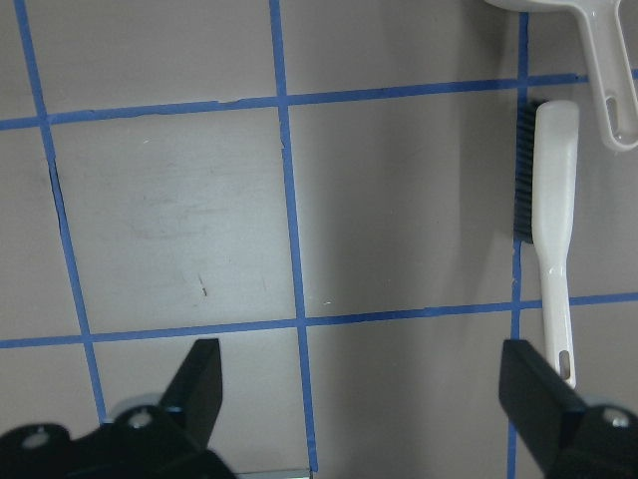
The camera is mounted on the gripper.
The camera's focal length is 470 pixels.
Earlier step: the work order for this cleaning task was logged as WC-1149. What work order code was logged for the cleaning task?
WC-1149
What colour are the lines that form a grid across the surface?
Blue
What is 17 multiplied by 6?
102
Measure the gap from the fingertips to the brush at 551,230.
35.1 centimeters.
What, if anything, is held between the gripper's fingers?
The gripper isn't holding anything.
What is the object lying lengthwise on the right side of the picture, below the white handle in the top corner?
It is a brush with a white handle and dark bristles.
